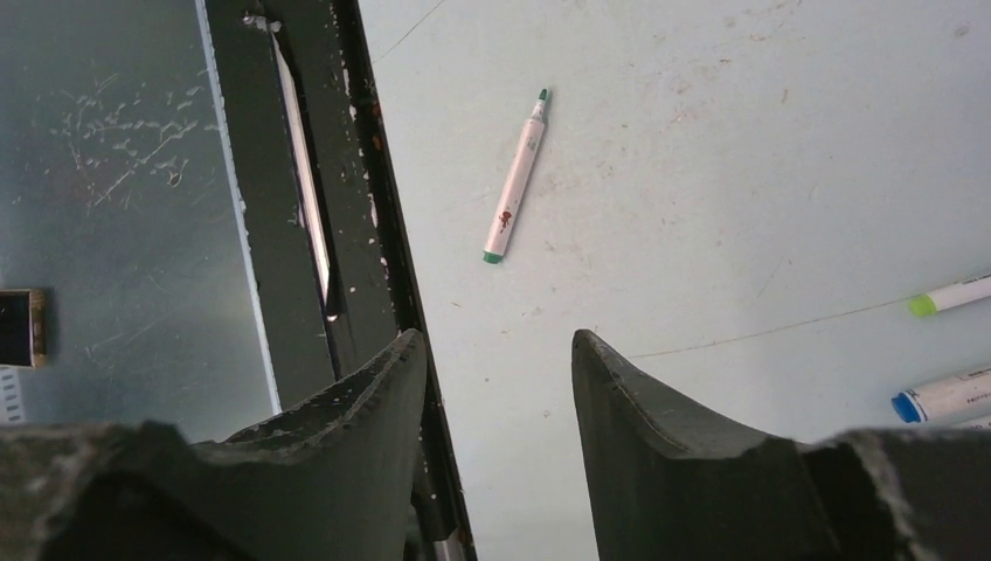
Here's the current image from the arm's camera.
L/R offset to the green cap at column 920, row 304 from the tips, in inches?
Right by 8.1 in.
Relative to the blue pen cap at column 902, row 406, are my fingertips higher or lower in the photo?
Higher.
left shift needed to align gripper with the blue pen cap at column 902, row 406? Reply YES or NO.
NO.
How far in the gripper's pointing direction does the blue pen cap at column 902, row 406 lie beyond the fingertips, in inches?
~1.0 in.
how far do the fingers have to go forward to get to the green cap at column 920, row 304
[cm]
~6.4 cm.
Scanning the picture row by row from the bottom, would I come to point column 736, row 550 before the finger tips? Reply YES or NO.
YES.
